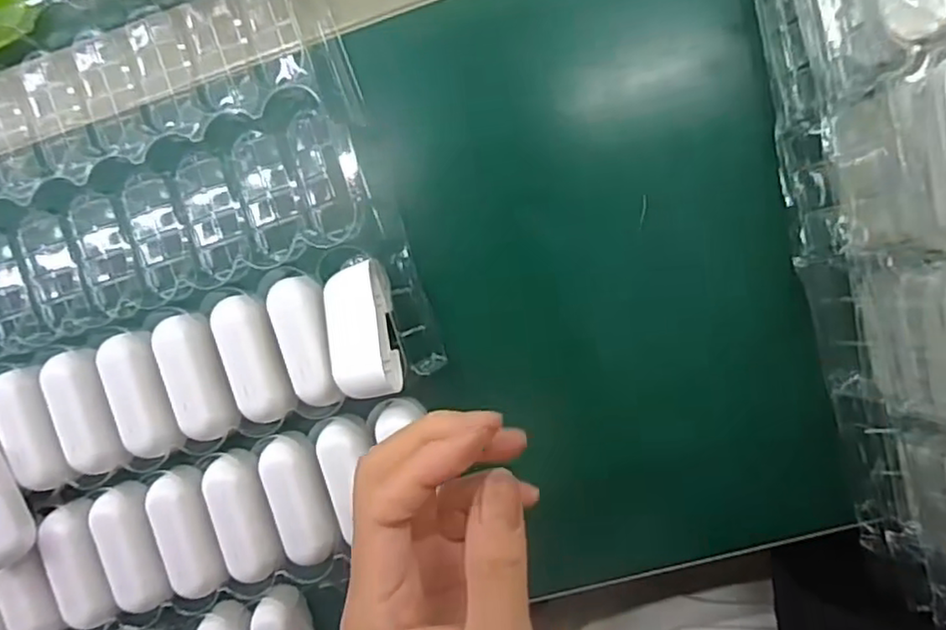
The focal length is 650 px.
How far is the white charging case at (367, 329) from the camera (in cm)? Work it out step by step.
Opposite edges: (351, 265), (373, 399)
Physical size ~ 6.3 cm
Size in pixels = sqrt((373 - 351)**2 + (399 - 265)**2) = 136 px
Depth = focal length * physical size / size in pixels = 650 * 6.3 / 136 = 30.1 cm
